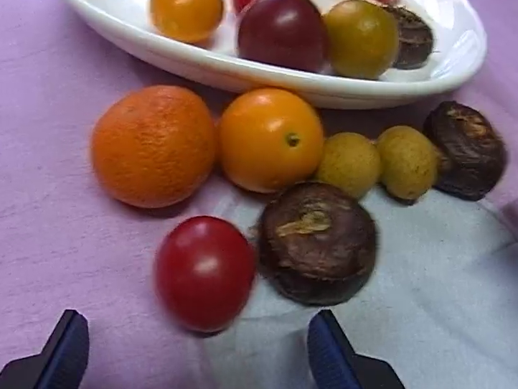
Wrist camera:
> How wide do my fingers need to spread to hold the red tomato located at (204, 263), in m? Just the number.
0.029
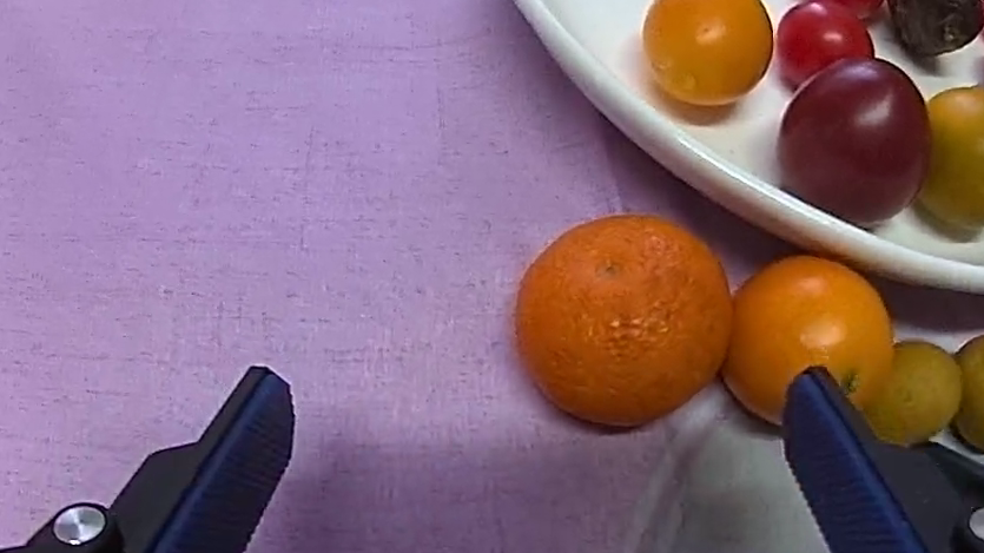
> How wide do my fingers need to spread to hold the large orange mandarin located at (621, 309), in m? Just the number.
0.042
